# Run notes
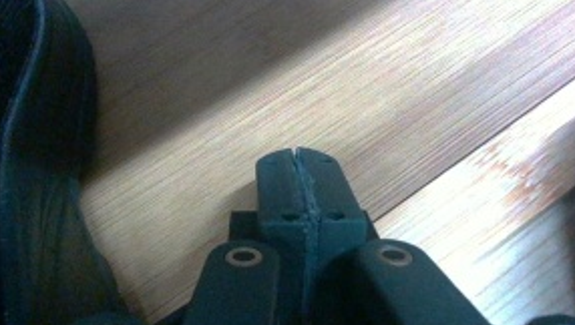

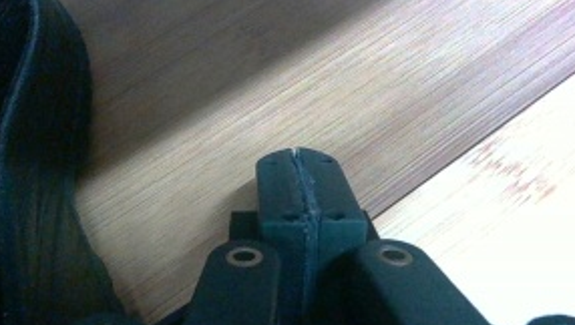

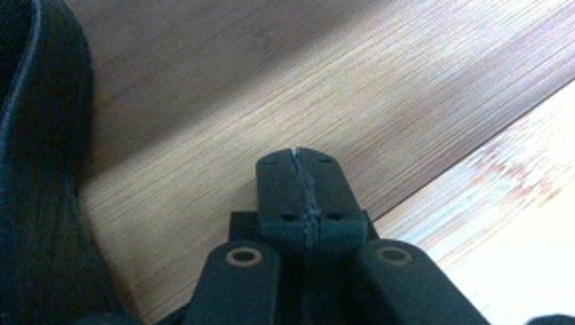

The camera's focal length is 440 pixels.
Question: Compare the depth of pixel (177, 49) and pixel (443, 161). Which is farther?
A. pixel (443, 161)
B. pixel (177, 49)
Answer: B

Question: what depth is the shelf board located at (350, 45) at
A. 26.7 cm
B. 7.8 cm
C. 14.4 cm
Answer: C

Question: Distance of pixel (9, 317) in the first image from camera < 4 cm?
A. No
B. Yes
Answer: A

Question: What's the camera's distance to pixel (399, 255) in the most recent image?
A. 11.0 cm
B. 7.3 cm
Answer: B

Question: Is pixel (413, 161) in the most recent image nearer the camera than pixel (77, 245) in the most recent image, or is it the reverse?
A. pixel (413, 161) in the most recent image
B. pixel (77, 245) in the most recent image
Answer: B

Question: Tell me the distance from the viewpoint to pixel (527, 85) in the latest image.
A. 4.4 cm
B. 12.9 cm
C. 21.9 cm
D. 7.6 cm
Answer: B

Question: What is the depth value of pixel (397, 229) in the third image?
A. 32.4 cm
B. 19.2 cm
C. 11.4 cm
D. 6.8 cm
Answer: C

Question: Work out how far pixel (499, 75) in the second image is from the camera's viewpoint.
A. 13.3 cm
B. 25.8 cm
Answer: A

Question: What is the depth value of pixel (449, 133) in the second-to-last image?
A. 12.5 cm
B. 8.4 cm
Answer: A

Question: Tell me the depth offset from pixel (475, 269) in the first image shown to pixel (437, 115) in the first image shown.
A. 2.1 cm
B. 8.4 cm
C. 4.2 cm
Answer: A

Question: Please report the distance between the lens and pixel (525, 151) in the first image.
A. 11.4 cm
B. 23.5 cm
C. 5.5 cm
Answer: A

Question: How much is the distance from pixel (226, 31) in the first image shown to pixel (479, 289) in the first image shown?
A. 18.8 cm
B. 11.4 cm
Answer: B

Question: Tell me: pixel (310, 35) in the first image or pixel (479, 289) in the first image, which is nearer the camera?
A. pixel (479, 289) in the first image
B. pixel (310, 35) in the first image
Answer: A

